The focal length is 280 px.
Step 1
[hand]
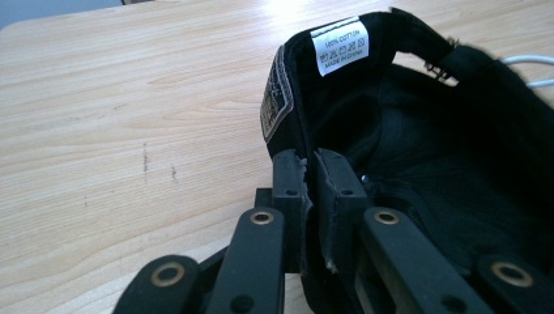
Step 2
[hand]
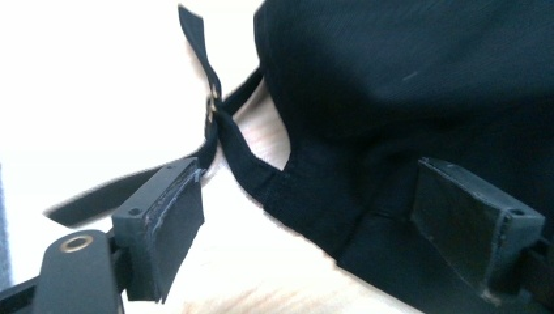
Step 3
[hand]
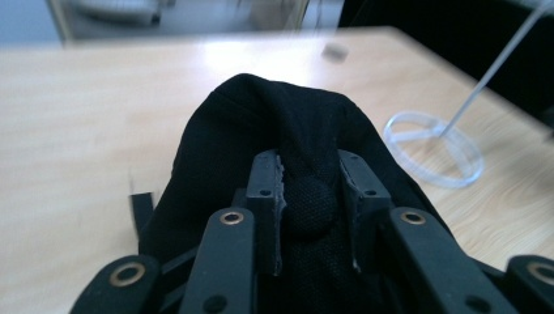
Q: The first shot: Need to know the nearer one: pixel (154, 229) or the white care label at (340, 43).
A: The white care label at (340, 43).
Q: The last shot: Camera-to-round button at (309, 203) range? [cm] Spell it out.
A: Nine centimetres.
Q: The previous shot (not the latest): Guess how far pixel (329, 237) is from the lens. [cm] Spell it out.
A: Thirteen centimetres.
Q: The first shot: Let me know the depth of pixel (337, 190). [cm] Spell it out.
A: Eight centimetres.
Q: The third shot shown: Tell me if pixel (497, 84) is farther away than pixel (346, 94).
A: Yes.
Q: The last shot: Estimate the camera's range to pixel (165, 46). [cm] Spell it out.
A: Forty-five centimetres.
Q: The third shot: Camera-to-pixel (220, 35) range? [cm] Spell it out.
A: One hundred seventy-seven centimetres.
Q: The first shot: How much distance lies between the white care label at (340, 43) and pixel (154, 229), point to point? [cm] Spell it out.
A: Sixteen centimetres.
